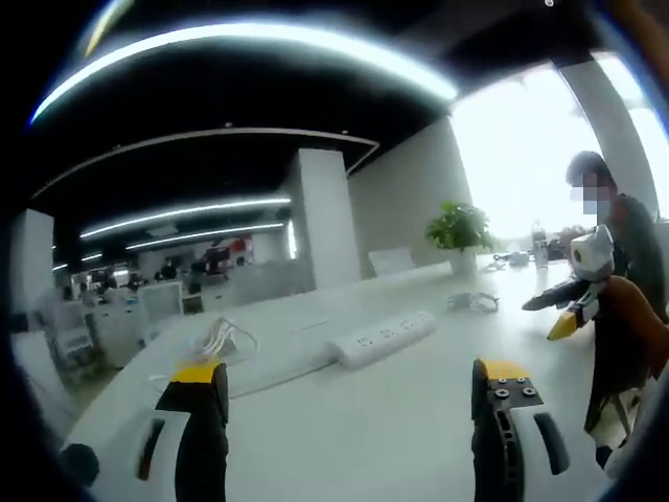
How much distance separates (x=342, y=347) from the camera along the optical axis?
31.8 centimetres

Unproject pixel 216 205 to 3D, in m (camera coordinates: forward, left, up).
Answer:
(3.658, 2.448, 1.087)

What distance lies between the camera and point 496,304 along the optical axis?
415mm

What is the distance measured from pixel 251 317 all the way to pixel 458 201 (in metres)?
2.354

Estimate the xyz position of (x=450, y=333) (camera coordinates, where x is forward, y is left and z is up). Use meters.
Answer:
(0.354, -0.192, -0.129)

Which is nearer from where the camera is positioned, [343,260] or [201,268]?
[343,260]

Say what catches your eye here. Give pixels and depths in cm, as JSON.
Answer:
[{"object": "power strip", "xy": [386, 336], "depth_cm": 34.2}]

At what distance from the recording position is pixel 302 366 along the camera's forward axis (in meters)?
0.325

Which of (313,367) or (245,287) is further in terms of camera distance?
(245,287)

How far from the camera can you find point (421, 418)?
16.5cm

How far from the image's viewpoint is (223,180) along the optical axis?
309.3cm

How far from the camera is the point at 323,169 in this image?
111.35 inches

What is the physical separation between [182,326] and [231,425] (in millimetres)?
656

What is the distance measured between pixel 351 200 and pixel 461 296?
3.640m

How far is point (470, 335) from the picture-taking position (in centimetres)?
32.1

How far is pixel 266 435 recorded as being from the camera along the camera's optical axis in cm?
16.2

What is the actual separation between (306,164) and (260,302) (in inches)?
90.34
